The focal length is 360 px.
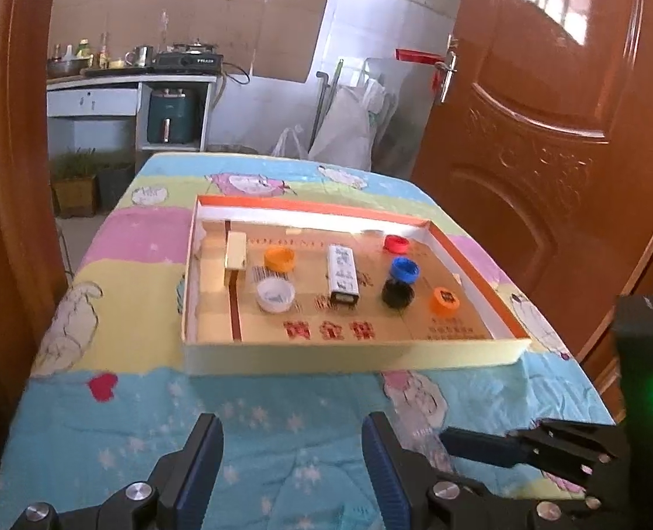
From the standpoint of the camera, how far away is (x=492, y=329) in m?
0.341

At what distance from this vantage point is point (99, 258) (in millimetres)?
290

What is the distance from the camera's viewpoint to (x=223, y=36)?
1.695 meters

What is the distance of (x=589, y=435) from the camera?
149mm

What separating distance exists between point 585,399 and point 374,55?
7.274 ft

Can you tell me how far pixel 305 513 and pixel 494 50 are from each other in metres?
1.096

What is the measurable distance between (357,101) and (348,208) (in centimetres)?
124.3

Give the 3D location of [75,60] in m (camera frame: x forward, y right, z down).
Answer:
(1.204, -1.144, -1.069)

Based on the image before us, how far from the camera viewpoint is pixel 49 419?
0.149 metres

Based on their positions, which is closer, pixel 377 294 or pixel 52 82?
pixel 377 294

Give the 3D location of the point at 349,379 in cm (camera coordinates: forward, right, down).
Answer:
(24.4, 1.7, 8.0)

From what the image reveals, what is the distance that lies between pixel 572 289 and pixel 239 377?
0.675m

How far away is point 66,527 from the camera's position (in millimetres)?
49

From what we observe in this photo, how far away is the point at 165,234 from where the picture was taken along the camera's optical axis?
1.139ft

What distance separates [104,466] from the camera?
0.141 metres

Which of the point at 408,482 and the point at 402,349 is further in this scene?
the point at 402,349

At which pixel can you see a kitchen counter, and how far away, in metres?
(124,79), 1.249 metres

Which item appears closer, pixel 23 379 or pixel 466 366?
pixel 23 379
